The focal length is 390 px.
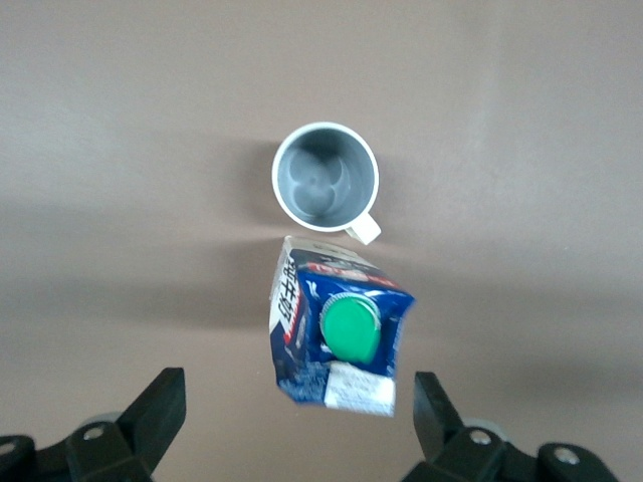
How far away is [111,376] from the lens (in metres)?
0.393

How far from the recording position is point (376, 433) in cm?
43.6

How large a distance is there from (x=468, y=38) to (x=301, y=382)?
1.249 feet

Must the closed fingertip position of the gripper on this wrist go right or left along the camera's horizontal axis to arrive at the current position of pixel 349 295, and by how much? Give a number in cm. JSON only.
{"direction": "right", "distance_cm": 2.2}

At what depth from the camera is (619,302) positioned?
45.4 centimetres

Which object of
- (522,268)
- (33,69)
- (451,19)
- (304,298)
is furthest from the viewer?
(522,268)

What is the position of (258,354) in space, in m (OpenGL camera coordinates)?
(-0.069, -0.115, -0.409)

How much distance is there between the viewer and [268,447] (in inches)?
16.63

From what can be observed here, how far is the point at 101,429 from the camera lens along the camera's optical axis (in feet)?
0.344

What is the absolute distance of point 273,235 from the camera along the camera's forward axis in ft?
1.298

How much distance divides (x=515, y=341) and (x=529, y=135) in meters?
0.231

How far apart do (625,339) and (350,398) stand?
1.447ft

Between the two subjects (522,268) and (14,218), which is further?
(522,268)

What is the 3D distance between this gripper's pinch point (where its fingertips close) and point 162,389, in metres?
0.057

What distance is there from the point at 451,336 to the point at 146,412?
0.375 m

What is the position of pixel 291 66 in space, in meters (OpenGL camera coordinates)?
(-0.032, 0.174, -0.378)

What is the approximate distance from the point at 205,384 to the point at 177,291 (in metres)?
0.102

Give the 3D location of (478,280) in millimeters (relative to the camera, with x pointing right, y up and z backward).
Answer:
(170, -39, -429)

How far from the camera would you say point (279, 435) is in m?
0.422

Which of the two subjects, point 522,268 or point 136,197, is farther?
point 522,268

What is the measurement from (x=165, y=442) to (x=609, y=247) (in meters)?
0.497

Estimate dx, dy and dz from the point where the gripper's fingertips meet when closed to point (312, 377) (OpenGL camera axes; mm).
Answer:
(5, -2, -25)

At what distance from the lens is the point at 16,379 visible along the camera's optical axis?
1.255 feet

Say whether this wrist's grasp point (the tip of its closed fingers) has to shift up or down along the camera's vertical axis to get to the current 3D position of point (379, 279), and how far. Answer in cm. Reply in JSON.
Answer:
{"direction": "up", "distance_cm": 4.3}

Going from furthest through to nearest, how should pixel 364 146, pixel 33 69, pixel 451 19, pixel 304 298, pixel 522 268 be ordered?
pixel 522 268, pixel 451 19, pixel 33 69, pixel 364 146, pixel 304 298

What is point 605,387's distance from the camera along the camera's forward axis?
46.5 centimetres

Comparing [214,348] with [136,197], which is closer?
[136,197]
